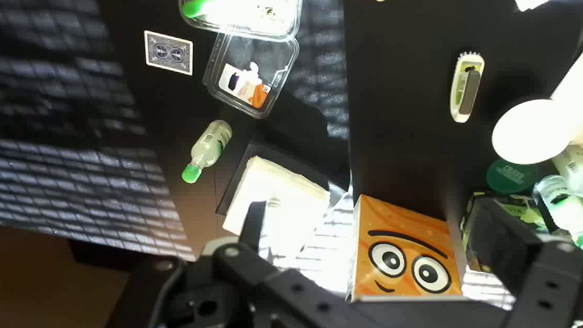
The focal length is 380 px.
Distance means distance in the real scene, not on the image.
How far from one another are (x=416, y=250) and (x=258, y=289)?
2.303 ft

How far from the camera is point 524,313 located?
79mm

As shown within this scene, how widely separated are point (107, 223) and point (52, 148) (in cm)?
23.6

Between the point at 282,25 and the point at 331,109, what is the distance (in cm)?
19.1

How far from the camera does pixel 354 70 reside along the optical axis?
2.166 ft

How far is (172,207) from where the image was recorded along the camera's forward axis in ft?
3.082

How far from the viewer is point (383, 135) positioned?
72.3 centimetres

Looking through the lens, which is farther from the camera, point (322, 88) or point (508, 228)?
point (322, 88)

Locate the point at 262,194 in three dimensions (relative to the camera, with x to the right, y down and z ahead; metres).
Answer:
(-0.056, 0.059, 0.750)

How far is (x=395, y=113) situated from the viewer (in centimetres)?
69.2

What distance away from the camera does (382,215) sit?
77.9 cm

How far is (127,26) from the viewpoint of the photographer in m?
0.691

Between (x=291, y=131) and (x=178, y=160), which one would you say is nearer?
(x=291, y=131)

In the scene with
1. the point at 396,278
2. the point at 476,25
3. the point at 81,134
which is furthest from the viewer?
the point at 81,134

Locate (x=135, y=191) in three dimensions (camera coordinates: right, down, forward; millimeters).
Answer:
(-377, 66, 929)

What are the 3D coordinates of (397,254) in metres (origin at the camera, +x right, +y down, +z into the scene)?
(0.200, 0.171, 0.712)

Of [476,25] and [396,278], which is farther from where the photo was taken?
[396,278]

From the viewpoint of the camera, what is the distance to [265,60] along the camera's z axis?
26.73 inches

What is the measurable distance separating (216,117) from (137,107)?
16.8cm

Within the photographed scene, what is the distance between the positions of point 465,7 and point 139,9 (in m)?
0.535

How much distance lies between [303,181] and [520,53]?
0.425 m

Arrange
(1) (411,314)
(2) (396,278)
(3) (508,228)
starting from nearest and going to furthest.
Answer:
(1) (411,314) → (3) (508,228) → (2) (396,278)

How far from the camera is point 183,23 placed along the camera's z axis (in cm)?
66.9
